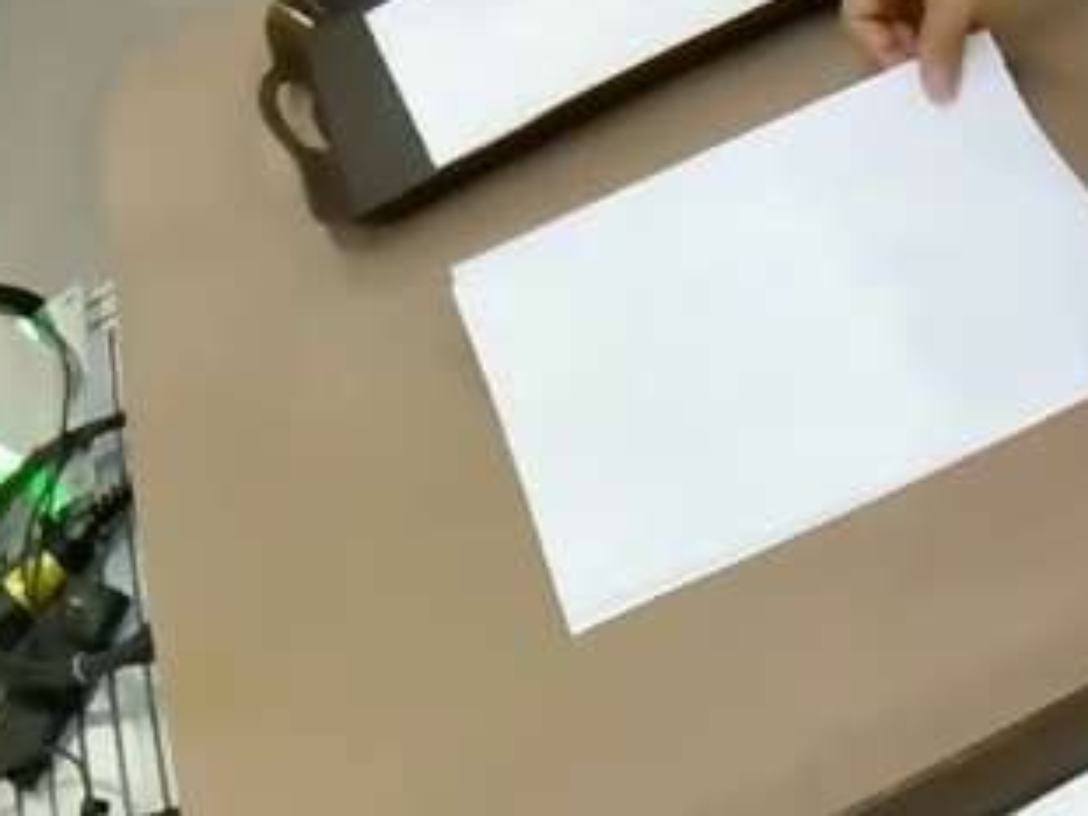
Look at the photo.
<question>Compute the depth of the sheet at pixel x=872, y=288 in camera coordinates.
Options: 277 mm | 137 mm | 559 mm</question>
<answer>559 mm</answer>
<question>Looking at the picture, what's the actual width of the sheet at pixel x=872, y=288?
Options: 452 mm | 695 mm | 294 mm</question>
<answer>294 mm</answer>
